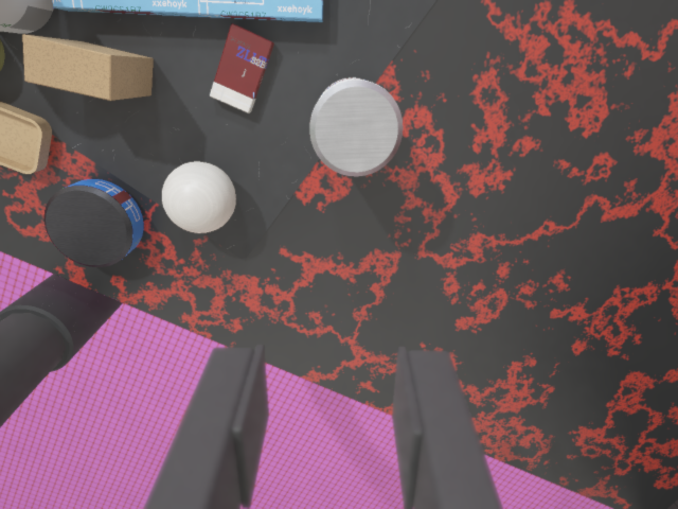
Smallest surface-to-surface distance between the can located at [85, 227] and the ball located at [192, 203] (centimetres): 4.2
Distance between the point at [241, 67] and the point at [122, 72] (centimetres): 9.7
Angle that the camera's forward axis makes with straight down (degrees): 23
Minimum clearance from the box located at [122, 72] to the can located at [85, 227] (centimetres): 9.0
